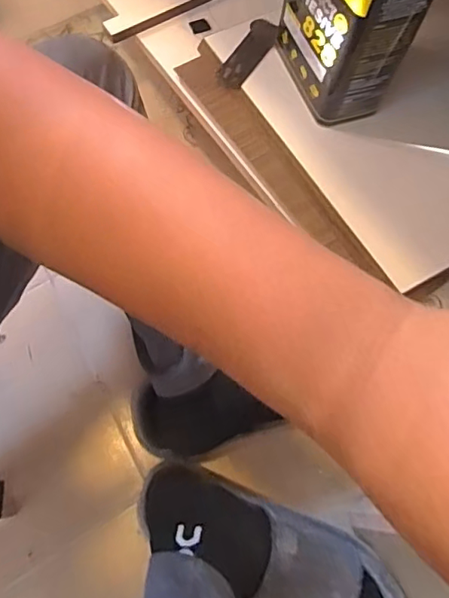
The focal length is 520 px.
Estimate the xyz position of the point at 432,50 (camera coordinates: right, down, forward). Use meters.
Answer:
(0.293, -0.355, 0.704)

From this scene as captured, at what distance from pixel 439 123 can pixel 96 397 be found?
574 millimetres

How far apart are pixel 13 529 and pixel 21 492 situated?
3.6cm

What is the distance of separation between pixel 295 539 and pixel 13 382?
1.255ft

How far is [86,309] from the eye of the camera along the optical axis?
29.86 inches

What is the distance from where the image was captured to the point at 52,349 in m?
0.74

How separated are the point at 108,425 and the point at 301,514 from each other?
0.808ft

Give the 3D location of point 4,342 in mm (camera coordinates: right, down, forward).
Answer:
(-312, 52, 738)

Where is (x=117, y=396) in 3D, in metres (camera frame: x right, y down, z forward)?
(-0.146, 0.113, 0.729)

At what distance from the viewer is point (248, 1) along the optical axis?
781mm

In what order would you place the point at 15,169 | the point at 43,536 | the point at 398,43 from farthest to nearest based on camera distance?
the point at 43,536
the point at 398,43
the point at 15,169

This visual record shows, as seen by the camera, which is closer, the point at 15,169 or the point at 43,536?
the point at 15,169

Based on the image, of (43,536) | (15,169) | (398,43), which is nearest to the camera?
(15,169)

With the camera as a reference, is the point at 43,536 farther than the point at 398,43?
Yes

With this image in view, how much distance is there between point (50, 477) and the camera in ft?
2.33

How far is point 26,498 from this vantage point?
0.70 m

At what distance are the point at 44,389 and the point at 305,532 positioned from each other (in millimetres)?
347

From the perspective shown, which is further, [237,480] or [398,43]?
[237,480]

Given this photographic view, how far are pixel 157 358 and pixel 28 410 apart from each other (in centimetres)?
21.4

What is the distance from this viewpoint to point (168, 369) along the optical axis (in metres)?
0.62

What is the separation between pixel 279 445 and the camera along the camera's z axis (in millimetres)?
733

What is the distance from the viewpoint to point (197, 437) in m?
0.66

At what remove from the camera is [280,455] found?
0.73 metres
